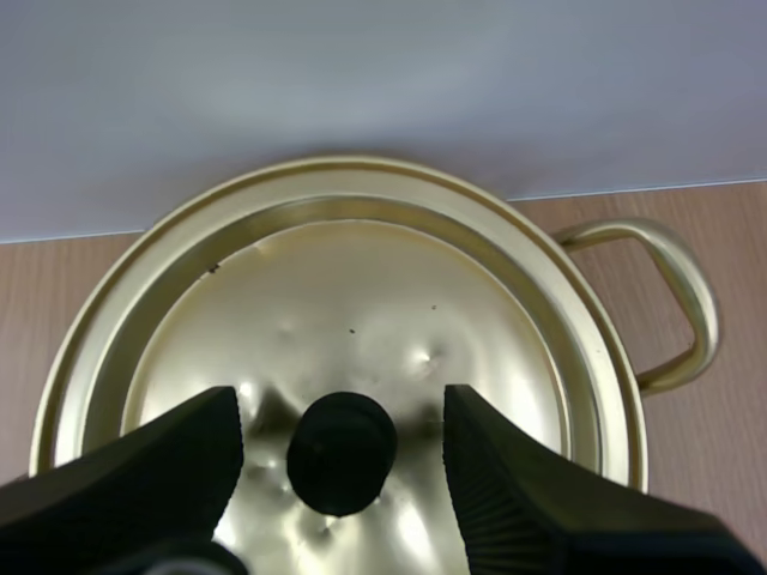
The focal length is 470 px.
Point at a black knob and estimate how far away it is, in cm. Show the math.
Position in the image: (342, 455)
Edges: (315, 511), (366, 397)
Apparent size = √((366 − 315)² + (511 − 397)²) = 125 px
True size ≈ 3.0 cm
Depth = focal length × true size ÷ apparent size = 470 × 3.0 ÷ 125 = 11.3 cm
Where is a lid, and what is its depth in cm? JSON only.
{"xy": [361, 301], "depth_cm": 14.2}
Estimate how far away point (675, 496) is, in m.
0.20
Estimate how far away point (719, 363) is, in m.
0.21
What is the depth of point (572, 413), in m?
0.14
